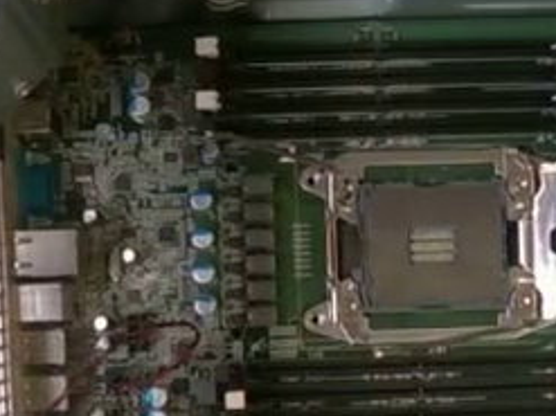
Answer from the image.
(1) If a crop mistakenly cut the square chip at (x=437, y=255) out of the photo, which half was kept, right or left?
Solution: Left
(2) If something struck the square chip at (x=437, y=255) on its left as seen in the photo, would the square chip at (x=437, y=255) move toward the middle or the edge of the frame?
Solution: The edge
